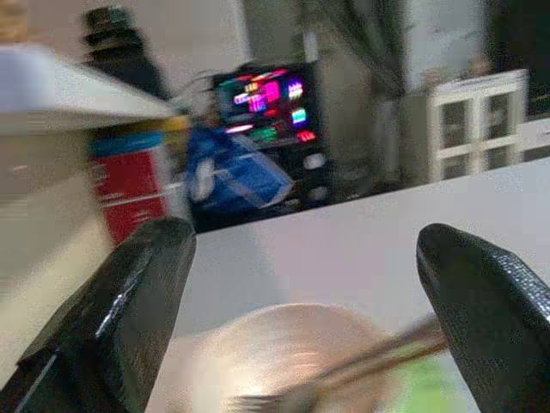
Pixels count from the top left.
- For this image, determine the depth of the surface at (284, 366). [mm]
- Approx. 300 mm.
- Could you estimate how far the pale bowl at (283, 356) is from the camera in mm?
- Approx. 304 mm.
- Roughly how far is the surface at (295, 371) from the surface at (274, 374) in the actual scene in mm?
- Approx. 18 mm.
